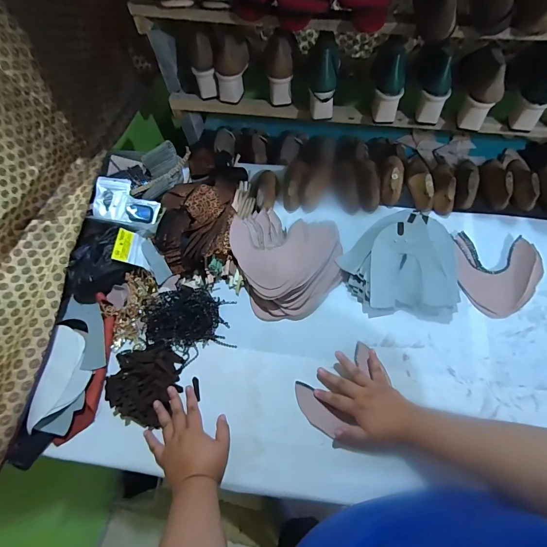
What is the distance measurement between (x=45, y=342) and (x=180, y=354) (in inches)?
9.43

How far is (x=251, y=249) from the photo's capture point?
0.690 metres

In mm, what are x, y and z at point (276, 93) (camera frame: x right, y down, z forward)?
(6, -403, 755)

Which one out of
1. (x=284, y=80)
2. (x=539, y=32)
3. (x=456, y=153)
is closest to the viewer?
(x=539, y=32)

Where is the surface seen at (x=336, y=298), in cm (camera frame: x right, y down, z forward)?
(12.7, 4.9, 67.4)

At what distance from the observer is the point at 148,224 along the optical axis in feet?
2.459

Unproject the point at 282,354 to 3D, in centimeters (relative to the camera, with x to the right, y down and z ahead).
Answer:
(1.8, 15.2, 63.3)

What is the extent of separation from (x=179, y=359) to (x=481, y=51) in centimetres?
85.0

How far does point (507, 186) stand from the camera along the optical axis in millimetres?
706

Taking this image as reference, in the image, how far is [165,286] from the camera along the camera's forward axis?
69.6cm

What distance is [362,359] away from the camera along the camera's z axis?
2.009 feet

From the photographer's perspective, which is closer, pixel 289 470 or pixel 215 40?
pixel 289 470

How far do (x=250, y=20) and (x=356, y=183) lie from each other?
0.374 metres

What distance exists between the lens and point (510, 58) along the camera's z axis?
0.726 metres

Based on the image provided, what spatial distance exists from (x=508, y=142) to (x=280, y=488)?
43.88 inches

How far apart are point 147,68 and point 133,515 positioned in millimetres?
1541

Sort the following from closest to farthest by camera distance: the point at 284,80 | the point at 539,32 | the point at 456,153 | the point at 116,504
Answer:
the point at 539,32
the point at 284,80
the point at 456,153
the point at 116,504

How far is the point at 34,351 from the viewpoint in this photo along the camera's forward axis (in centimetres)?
59.7

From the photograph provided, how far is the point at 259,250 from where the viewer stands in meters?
0.690

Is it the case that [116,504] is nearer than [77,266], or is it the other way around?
[77,266]

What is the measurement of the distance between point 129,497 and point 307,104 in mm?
1441

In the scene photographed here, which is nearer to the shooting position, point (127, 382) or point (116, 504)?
point (127, 382)

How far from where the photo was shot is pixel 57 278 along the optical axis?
642 mm
